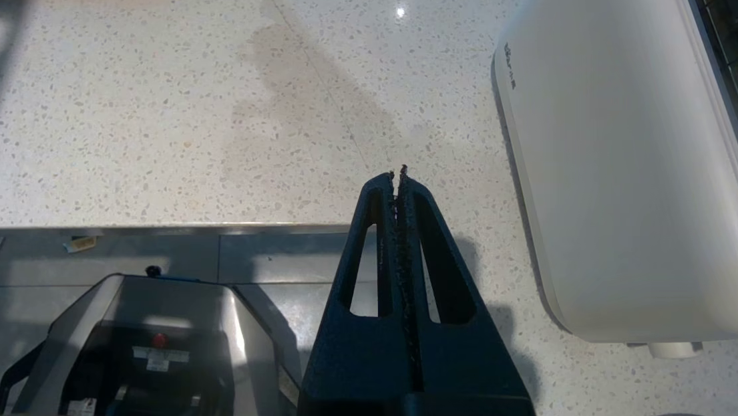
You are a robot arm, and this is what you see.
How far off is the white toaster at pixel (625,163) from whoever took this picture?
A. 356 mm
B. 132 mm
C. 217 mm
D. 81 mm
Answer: C
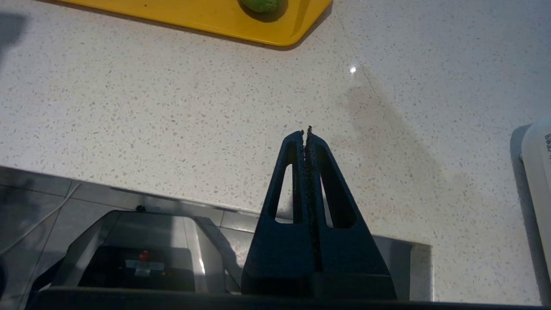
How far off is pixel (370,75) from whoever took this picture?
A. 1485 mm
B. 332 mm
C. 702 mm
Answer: B
